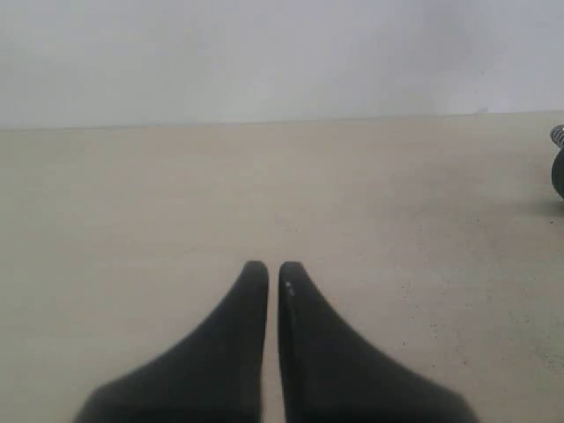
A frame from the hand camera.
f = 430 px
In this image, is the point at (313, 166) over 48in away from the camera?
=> Nope.
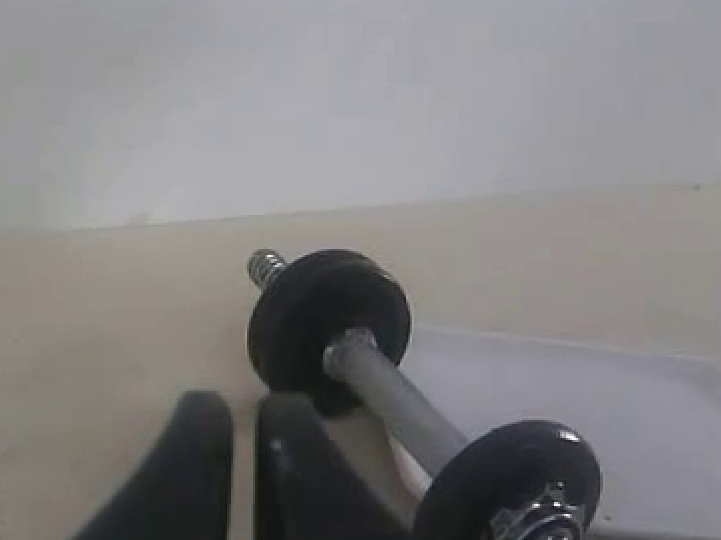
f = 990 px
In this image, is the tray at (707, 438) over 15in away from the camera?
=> Yep.
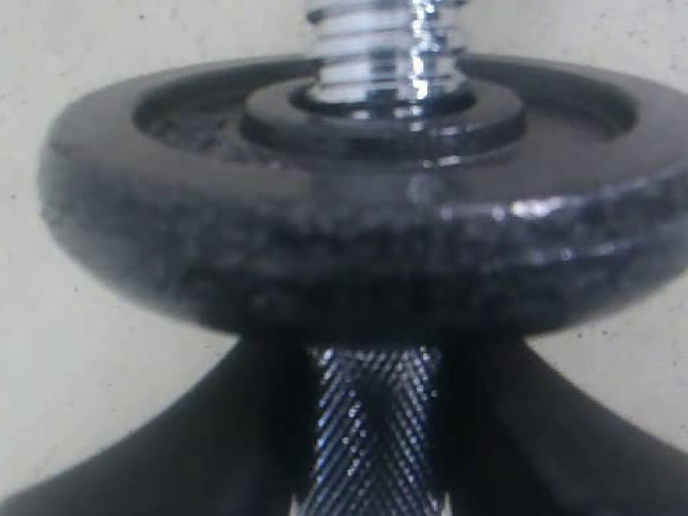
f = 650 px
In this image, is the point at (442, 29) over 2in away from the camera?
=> Yep.
